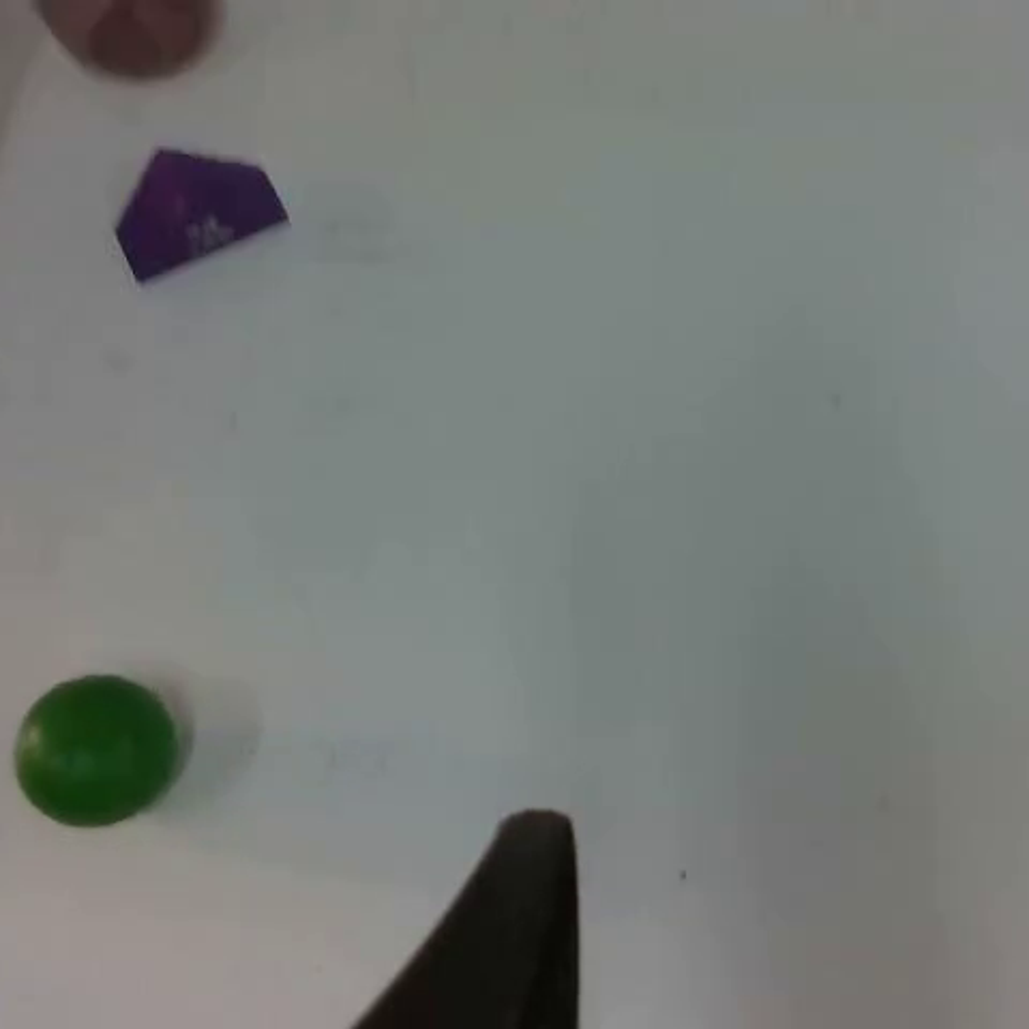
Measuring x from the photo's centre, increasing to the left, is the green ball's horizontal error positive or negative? positive
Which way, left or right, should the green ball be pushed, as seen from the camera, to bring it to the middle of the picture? right
